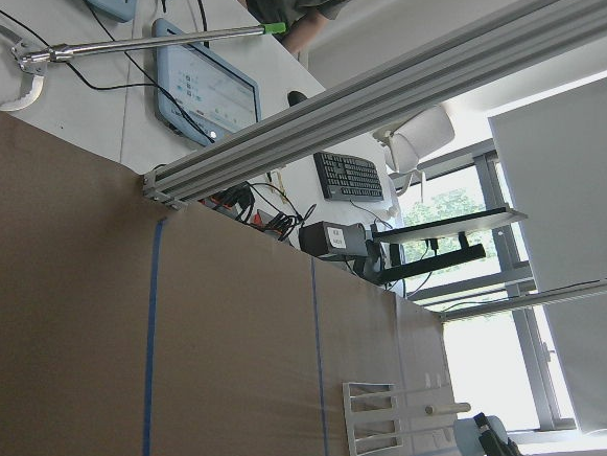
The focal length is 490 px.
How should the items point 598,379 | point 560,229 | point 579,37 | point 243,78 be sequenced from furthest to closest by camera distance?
point 560,229 → point 598,379 → point 243,78 → point 579,37

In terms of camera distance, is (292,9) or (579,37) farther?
(292,9)

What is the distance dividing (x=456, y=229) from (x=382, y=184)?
57.3 cm

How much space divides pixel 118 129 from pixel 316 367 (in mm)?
532

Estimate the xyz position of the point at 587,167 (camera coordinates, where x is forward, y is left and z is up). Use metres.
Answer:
(2.467, -1.441, 0.305)

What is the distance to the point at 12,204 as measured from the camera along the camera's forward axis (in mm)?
487

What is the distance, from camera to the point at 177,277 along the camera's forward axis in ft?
2.142

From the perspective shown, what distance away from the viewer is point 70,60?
0.718 metres

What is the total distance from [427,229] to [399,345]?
1.022 feet

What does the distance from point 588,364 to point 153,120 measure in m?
2.355

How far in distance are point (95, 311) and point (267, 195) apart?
0.605 meters

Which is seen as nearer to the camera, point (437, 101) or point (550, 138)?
point (437, 101)

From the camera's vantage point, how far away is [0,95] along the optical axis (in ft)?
2.022

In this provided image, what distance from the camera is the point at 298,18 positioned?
1.669 m

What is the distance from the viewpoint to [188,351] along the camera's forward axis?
637 millimetres

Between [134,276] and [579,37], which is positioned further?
[134,276]

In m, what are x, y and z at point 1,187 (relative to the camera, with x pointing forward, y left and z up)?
(0.483, 0.302, 0.040)

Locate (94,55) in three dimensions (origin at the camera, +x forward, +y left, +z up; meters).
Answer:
(0.768, 0.333, 0.274)

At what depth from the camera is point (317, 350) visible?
0.904 metres

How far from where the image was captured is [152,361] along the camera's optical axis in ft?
1.919

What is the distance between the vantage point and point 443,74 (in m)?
0.459

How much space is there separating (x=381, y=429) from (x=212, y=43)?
0.912 m

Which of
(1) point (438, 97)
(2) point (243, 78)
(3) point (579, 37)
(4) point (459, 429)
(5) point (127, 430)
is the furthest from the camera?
(2) point (243, 78)
